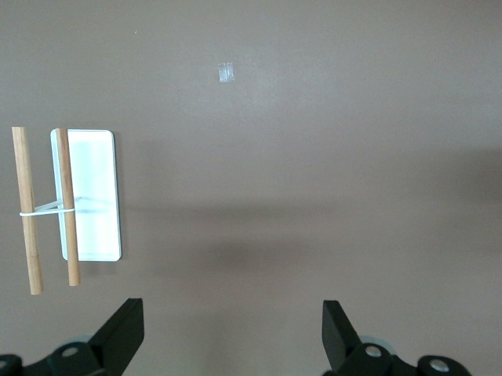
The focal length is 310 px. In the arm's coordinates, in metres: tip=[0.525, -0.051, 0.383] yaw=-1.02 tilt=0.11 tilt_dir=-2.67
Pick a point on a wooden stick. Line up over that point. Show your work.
Wooden stick: pixel (21, 150)
Spot straight below the gripper: (249, 182)
Gap right in the image ~ -0.304 m
Gap up in the image ~ 0.071 m
Image right, in the arm's axes = (cos(yaw), sin(yaw)) = (cos(-1.02), sin(-1.02)) = (0.523, -0.852)
Image up, in the arm's axes = (-sin(yaw), cos(yaw)) = (0.852, 0.523)
Move = gap right * image right + gap up * image up = -0.304 * (0.523, -0.852) + 0.071 * (0.852, 0.523) = (-0.099, 0.296) m
New position = tip + move = (0.525, -0.051) + (-0.099, 0.296) = (0.426, 0.245) m
Distance to move = sqrt((-0.099)**2 + 0.296**2) = 0.312 m
Lined up before the move (within 0.02 m)? 0.312 >= 0.02, so no
